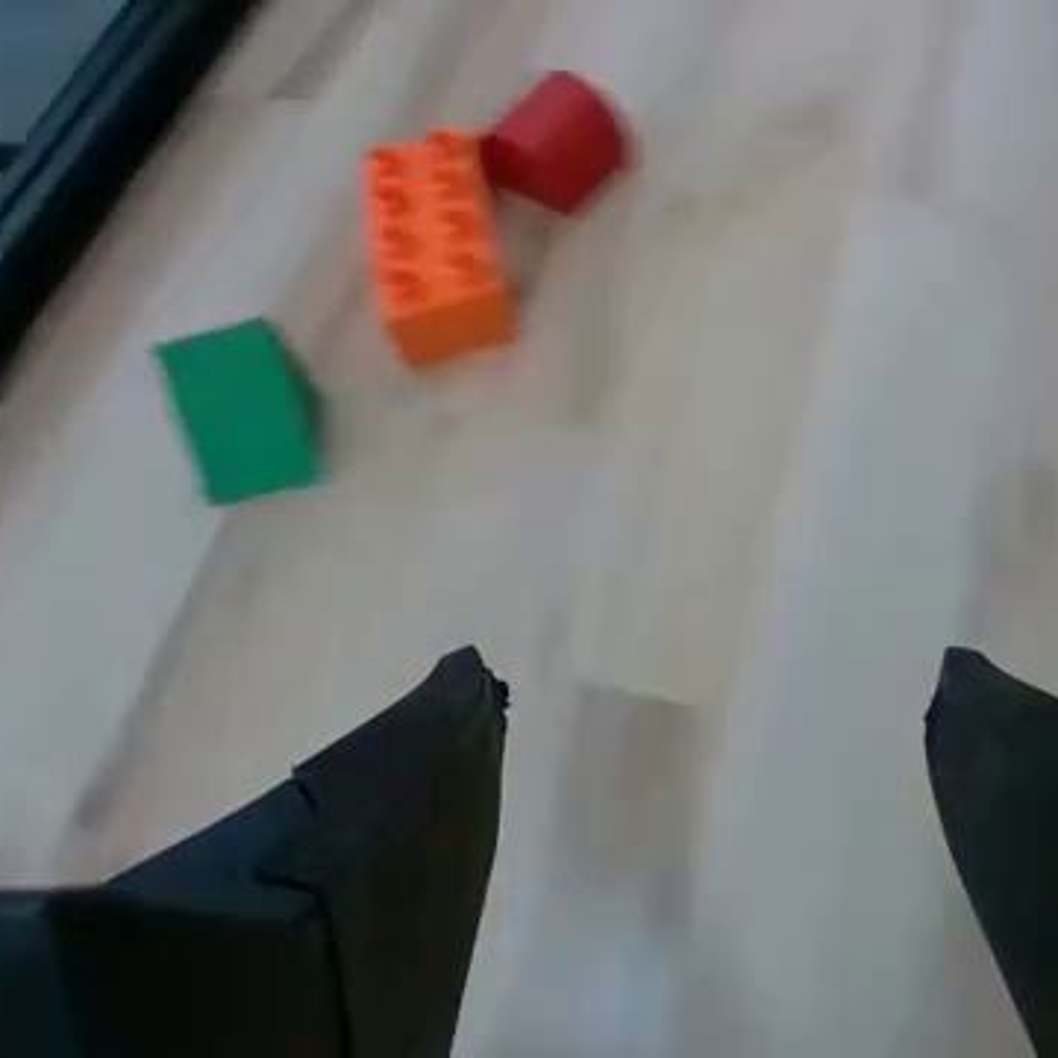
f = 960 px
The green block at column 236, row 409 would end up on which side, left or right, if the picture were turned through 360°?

Left

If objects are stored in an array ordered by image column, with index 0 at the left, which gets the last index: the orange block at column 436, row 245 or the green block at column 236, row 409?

The orange block

